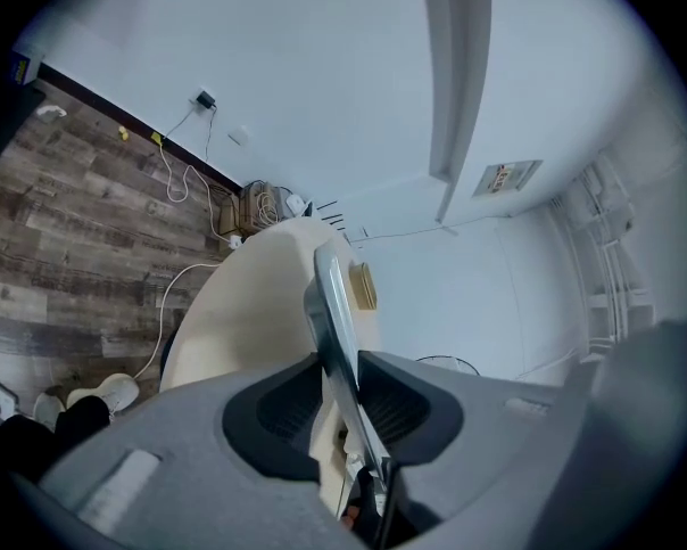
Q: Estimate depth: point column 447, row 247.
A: ~1.64 metres
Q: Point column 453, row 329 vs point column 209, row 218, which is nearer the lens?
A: point column 209, row 218
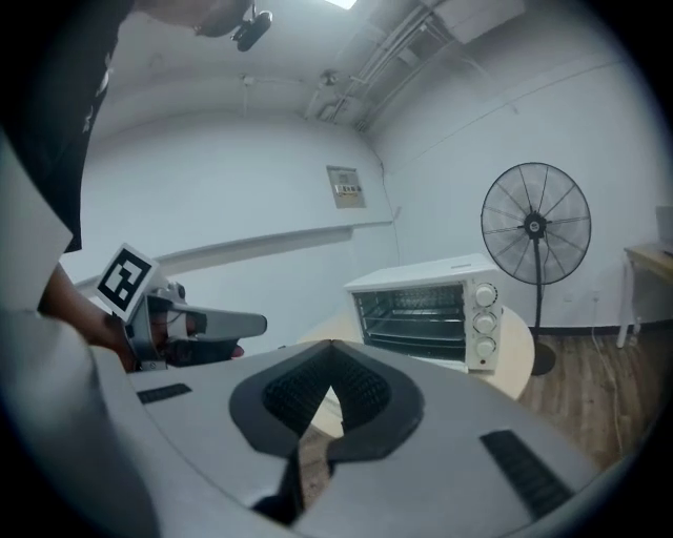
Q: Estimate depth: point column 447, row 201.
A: ~1.43 metres
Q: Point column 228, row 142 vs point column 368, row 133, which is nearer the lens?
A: point column 228, row 142
